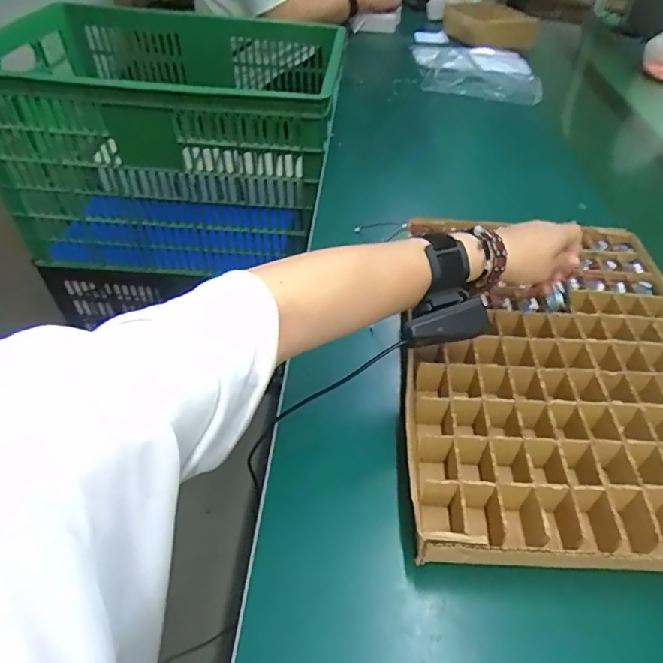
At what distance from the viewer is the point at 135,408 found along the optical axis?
9.24 inches

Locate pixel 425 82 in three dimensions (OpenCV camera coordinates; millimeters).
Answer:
(194, -506, 986)

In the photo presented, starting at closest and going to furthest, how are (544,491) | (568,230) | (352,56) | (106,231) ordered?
1. (544,491)
2. (568,230)
3. (106,231)
4. (352,56)

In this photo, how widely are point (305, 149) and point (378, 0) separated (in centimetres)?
59.1

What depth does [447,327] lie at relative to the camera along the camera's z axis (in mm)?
396

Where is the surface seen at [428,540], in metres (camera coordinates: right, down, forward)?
(0.067, 0.145, 0.331)

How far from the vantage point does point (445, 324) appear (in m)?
0.395

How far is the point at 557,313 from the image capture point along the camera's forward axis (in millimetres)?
485

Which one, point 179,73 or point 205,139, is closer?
point 205,139

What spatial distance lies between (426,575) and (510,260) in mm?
258

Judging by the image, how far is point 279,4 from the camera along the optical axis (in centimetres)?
113.9

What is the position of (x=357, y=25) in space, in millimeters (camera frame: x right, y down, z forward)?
(68, -745, 1196)

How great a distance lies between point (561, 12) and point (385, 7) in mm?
1322

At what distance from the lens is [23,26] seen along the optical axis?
0.987 m

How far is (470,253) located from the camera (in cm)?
38.6

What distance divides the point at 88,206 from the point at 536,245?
0.959 meters

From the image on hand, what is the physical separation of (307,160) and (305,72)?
1.234 ft

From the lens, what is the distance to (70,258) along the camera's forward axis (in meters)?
1.161

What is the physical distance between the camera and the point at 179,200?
106.1 cm

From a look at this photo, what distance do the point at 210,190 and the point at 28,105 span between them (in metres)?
0.348

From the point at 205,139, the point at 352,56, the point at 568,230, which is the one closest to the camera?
the point at 568,230

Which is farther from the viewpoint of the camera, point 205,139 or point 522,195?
point 522,195
